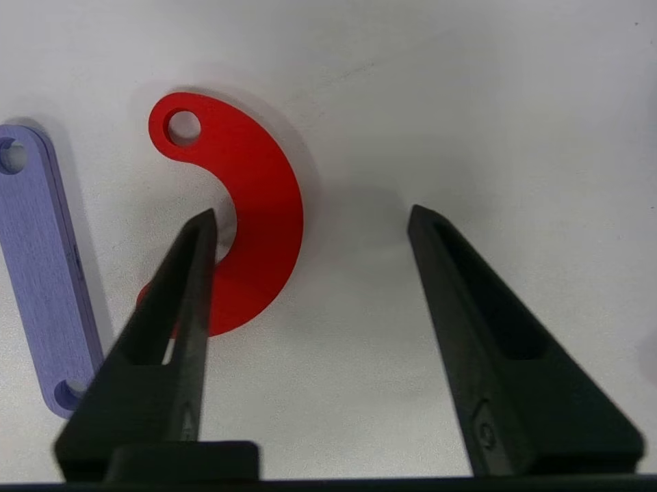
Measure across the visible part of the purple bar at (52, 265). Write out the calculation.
Physical span ≈ 1.9 cm
Opposite edges: (10, 277), (79, 259)
Span in the image = √((79 − 10)² + (277 − 259)²) = 71 px
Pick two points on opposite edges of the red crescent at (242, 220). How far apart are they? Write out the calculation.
Physical span ≈ 5.9 cm
Opposite edges: (204, 95), (268, 305)
Span in the image = √((268 − 204)² + (305 − 95)²) = 220 px
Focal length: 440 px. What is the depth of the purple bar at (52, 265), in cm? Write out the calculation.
Depth = focal length × physical span / span in the image = 440 × 1.9 / 71 = 11.8 cm
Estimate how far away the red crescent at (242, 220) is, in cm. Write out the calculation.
Depth = focal length × physical span / span in the image = 440 × 5.9 / 220 = 11.8 cm
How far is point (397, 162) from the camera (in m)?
0.12
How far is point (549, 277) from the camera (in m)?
0.12
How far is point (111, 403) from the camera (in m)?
0.07
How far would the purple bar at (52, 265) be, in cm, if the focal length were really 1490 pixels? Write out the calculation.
Depth = focal length × physical span / span in the image = 1490 × 1.9 / 71 = 39.9 cm
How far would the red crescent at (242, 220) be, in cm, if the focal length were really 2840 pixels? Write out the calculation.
Depth = focal length × physical span / span in the image = 2840 × 5.9 / 220 = 76.2 cm
